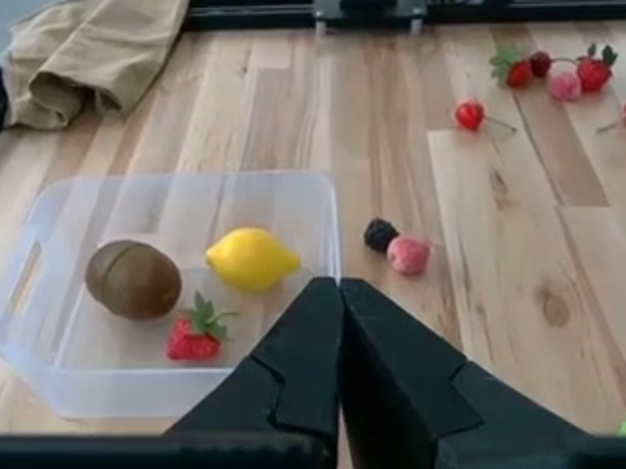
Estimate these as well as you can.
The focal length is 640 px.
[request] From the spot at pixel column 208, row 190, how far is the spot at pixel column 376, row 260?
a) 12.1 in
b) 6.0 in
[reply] b) 6.0 in
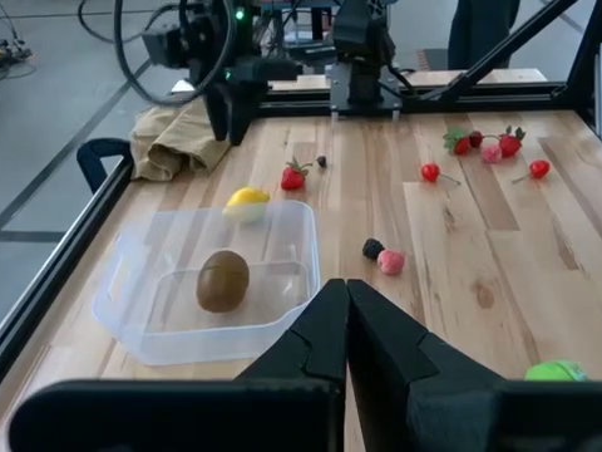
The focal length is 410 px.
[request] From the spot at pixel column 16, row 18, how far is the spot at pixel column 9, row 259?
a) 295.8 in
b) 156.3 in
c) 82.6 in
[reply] b) 156.3 in
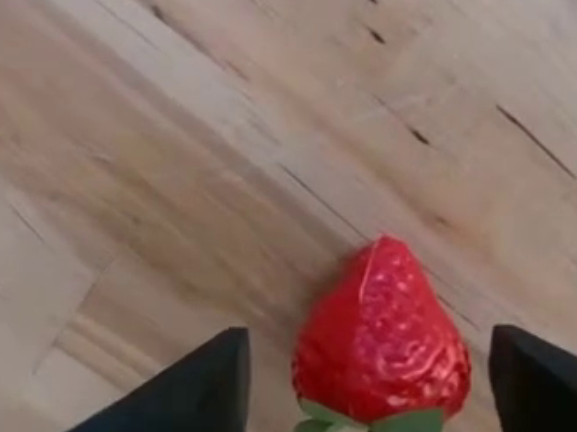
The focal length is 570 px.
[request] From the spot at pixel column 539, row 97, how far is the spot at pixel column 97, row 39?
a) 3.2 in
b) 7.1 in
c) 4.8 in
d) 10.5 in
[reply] a) 3.2 in
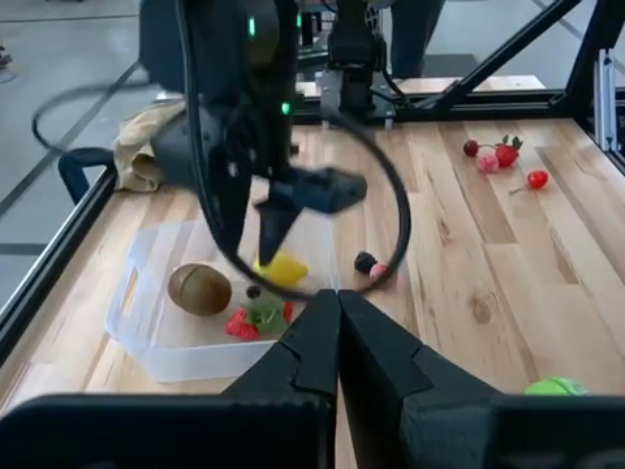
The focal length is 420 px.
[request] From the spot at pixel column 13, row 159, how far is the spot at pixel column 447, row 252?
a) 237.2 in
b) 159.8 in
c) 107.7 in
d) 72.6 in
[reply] c) 107.7 in
